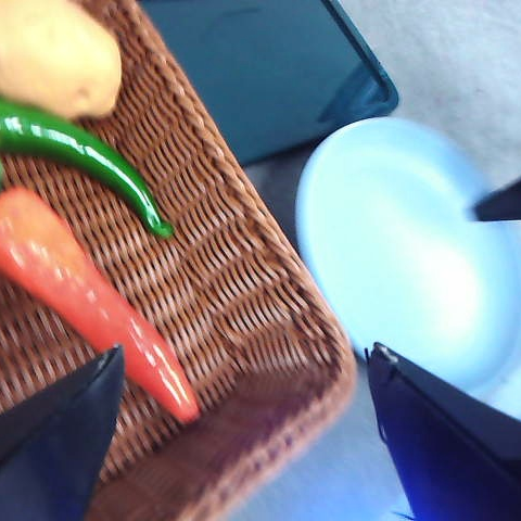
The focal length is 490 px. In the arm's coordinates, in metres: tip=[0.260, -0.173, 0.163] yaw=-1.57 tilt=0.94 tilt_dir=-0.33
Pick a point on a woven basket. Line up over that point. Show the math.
Woven basket: at (251, 282)
Spot straight below the gripper: (131, 442)
Gap right in the image ≈ 0.051 m
Gap up in the image ≈ 0.084 m
Image right, in the arm's axes = (cos(yaw), sin(yaw)) = (cos(-1.57), sin(-1.57)) = (0.001, -1.000)
Image up, in the arm's axes = (-sin(yaw), cos(yaw)) = (1.000, 0.001)
Move = gap right × image right + gap up × image up = 0.051 × (0.001, -1.000) + 0.084 × (1.000, 0.001) = (0.084, -0.051) m
Goal = tip + move = (0.260, -0.173) + (0.084, -0.051) = (0.344, -0.224) m
Length of the move = √(0.084² + (-0.051)²) = 0.098 m
Lined up already (within 0.02 m)? 0.098 ≥ 0.02, so no
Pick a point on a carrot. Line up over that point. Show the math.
Carrot: at (66, 288)
Spot straight below the gripper: (131, 442)
Gap right in the image ≈ -0.045 m
Gap up in the image ≈ 0.060 m
Image right, in the arm's axes = (cos(yaw), sin(yaw)) = (cos(-1.57), sin(-1.57)) = (0.001, -1.000)
Image up, in the arm's axes = (-sin(yaw), cos(yaw)) = (1.000, 0.001)
Move = gap right × image right + gap up × image up = -0.045 × (0.001, -1.000) + 0.060 × (1.000, 0.001) = (0.060, 0.045) m
Goal = tip + move = (0.260, -0.173) + (0.060, 0.045) = (0.320, -0.128) m
Length of the move = √(0.060² + 0.045²) = 0.075 m
Lined up already (within 0.02 m)? 0.075 ≥ 0.02, so no
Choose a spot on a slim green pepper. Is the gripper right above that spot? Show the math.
Slim green pepper: at (78, 147)
Spot straight below the gripper: (131, 442)
Gap right in the image ≈ -0.053 m
Gap up in the image ≈ 0.144 m
Image right, in the arm's axes = (cos(yaw), sin(yaw)) = (cos(-1.57), sin(-1.57)) = (0.001, -1.000)
Image up, in the arm's axes = (-sin(yaw), cos(yaw)) = (1.000, 0.001)
Move = gap right × image right + gap up × image up = -0.053 × (0.001, -1.000) + 0.144 × (1.000, 0.001) = (0.144, 0.053) m
Goal = tip + move = (0.260, -0.173) + (0.144, 0.053) = (0.404, -0.120) m
Length of the move = √(0.144² + 0.053²) = 0.153 m
Lined up (within 0.02 m)? 0.153 ≥ 0.02, so no
